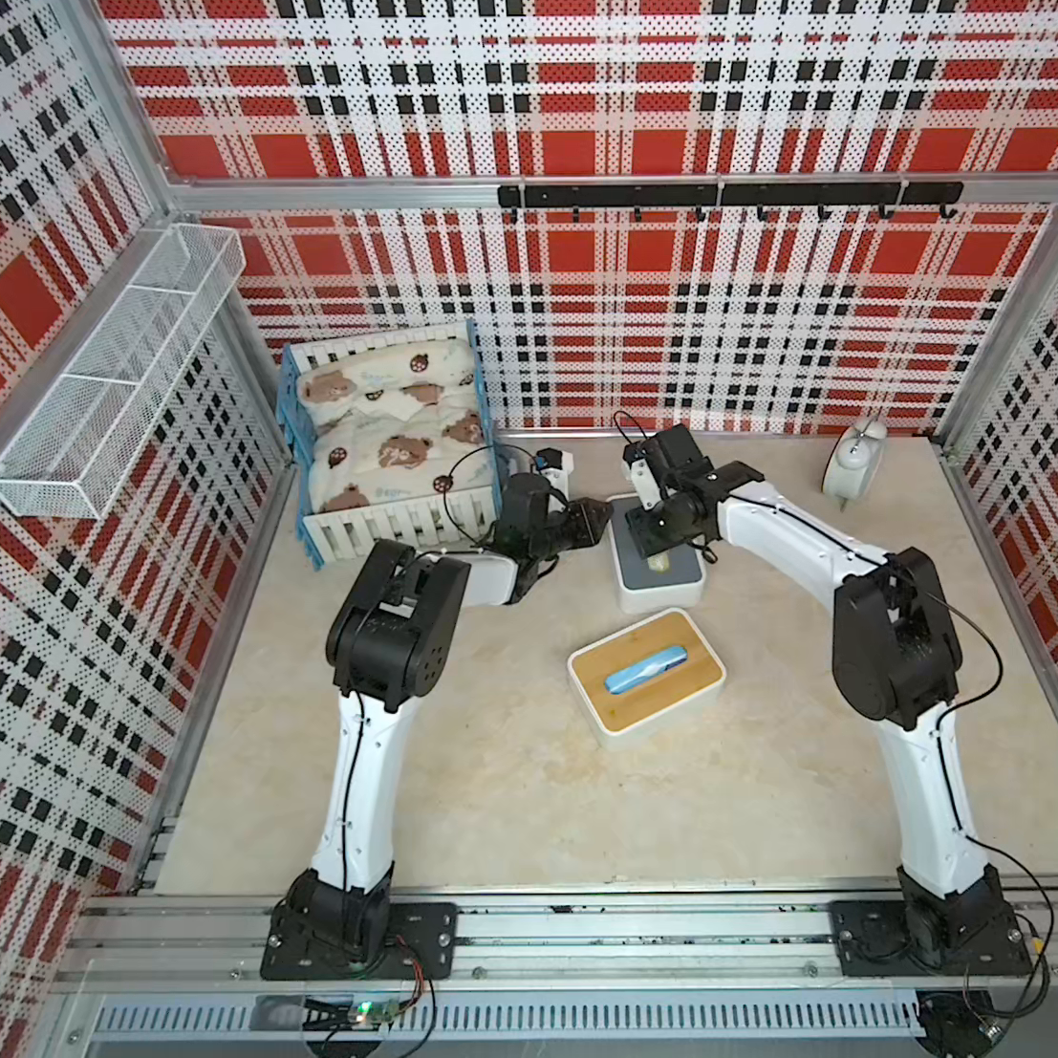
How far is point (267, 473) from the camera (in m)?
1.23
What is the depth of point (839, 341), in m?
1.14
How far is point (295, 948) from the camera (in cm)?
74.2
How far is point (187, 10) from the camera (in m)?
0.77
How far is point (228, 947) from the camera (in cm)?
76.1
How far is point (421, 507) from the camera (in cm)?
102.9
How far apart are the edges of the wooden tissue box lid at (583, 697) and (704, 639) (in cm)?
17.9
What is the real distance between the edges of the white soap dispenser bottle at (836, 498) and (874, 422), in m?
0.13
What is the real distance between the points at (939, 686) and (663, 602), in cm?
44.2
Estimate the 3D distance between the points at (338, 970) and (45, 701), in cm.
40.9
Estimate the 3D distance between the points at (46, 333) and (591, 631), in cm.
72.3
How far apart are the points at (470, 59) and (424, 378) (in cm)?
45.8
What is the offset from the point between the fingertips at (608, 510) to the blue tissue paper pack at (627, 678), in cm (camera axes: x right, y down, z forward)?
2.0, 21.3, -16.4
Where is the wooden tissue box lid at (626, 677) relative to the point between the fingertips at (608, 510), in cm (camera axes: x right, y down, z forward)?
1.9, 21.2, -16.3
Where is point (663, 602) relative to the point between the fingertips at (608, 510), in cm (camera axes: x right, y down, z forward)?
7.7, 13.0, -6.4
